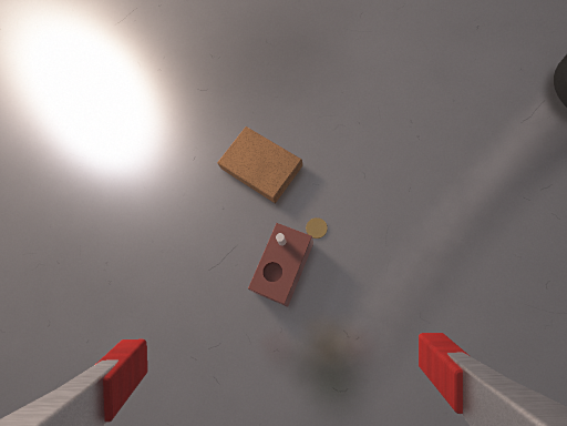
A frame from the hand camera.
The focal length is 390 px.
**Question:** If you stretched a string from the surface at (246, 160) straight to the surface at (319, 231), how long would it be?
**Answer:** About 10 centimetres.

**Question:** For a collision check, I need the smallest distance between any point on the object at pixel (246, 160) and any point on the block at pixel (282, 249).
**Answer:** About 3 centimetres.

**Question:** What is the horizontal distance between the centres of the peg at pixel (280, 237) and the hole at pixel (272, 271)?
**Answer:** About 3 centimetres.

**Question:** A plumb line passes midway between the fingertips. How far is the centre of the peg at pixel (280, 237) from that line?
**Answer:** About 9 centimetres.

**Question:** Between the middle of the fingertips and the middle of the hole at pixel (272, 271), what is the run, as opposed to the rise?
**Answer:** About 7 centimetres.

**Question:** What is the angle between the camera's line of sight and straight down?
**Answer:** About 19 degrees.

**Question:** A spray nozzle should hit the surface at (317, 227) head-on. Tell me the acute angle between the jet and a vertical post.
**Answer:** About 0 degrees.

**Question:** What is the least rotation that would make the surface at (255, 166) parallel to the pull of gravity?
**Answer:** About 90 degrees.

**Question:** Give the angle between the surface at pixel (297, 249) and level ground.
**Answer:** About 0 degrees.

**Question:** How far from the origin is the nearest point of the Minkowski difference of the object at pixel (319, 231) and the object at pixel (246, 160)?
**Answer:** About 4 centimetres.

